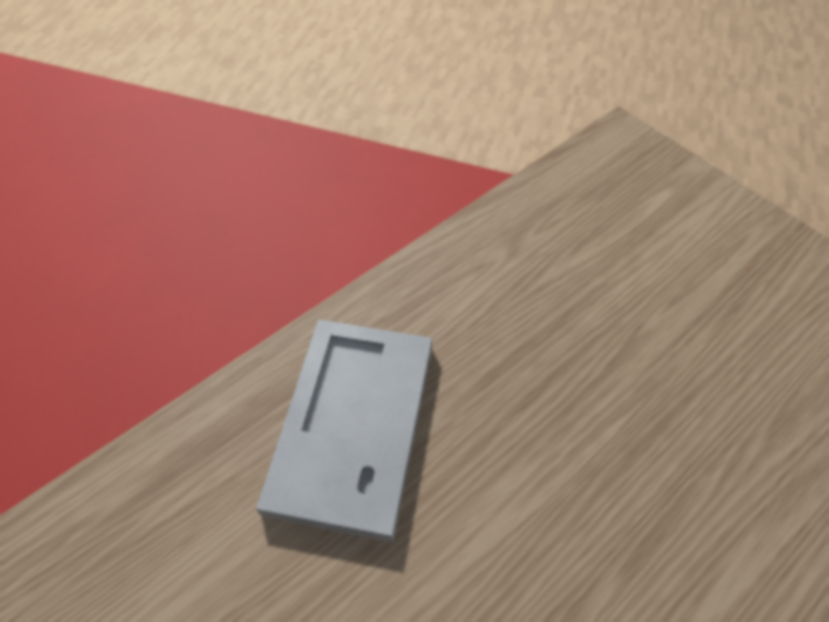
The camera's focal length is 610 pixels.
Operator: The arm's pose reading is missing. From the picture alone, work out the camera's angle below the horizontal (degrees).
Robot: 57 degrees.
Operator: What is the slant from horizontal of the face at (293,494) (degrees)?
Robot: 0 degrees.
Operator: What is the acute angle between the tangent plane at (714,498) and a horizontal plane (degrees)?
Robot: 0 degrees.
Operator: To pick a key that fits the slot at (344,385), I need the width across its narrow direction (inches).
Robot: 1 inch.
